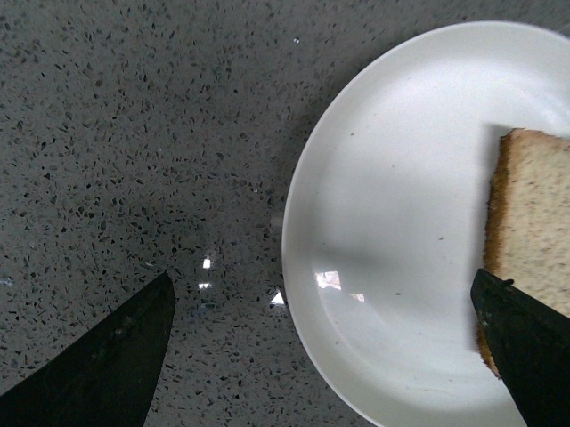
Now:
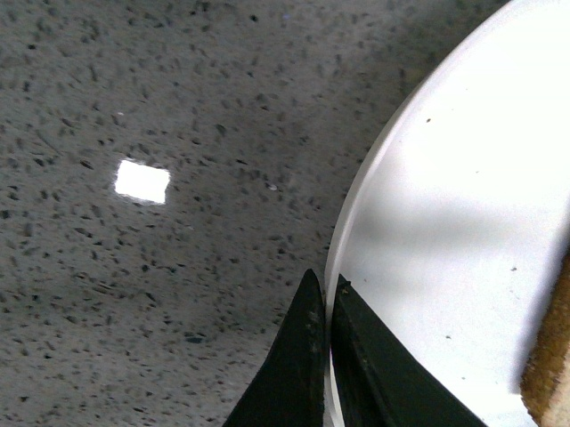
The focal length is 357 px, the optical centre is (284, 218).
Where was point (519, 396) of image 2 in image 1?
[474, 352]
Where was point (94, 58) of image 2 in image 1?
[146, 119]
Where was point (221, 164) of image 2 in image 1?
[221, 175]
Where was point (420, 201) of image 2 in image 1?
[356, 191]
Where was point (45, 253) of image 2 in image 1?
[112, 238]
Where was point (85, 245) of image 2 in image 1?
[136, 232]
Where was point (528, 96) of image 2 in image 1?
[417, 118]
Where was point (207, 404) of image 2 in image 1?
[219, 358]
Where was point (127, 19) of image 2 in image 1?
[165, 97]
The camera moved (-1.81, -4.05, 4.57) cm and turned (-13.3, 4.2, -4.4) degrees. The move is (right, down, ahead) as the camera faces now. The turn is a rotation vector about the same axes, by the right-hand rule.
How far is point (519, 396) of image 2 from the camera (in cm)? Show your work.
In image 1: (474, 352)
Lens distortion: small
Without the rotation = (474, 352) rotated by (13.3, -4.2, 4.4) degrees = (425, 272)
Disparity in y = 272 − 396 = -124 px
Pixels from centre = 272 − 218 = 54 px
Depth = (focal length × move down − pixels from centre × move ahead) / disparity = (357 × (-4.05) − 54 × 4.57) / (-124) = (-1445.85 − 246.78) / (-124) = -1692.63 / (-124) = 13.7 cm
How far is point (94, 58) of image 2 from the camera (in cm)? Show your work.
In image 1: (146, 119)
Lens distortion: small
Without the rotation = (146, 119) rotated by (13.3, -4.2, 4.4) degrees = (111, 3)
Disparity in y = 3 − 58 = -55 px
Pixels from centre = 3 − 218 = -215 px
Depth = (focal length × move down − pixels from centre × move ahead) / disparity = (357 × (-4.05) − (-215) × 4.57) / (-55) = (-1445.85 − (-982.55)) / (-55) = -463.3 / (-55) = 8.4 cm
